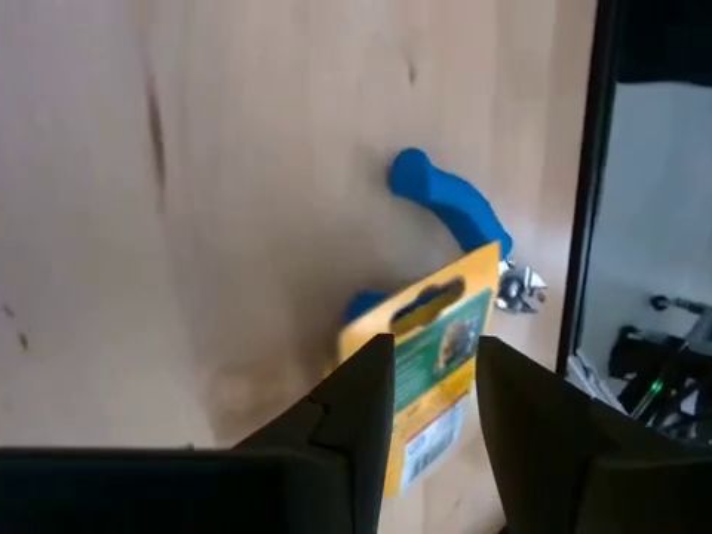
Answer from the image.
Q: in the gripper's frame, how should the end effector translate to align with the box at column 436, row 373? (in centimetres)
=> right 1 and down 3
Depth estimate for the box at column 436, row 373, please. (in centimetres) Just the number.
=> 17
